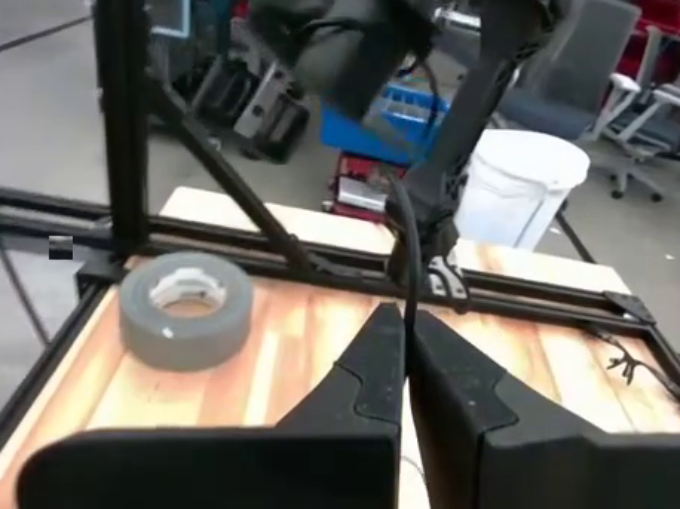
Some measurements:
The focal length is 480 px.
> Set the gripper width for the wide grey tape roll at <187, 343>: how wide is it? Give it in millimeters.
around 124 millimeters
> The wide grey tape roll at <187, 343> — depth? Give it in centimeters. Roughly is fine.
around 46 centimeters
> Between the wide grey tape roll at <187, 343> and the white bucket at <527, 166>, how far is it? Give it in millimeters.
around 1503 millimeters
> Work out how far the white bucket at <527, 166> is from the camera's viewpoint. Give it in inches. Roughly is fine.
around 67 inches
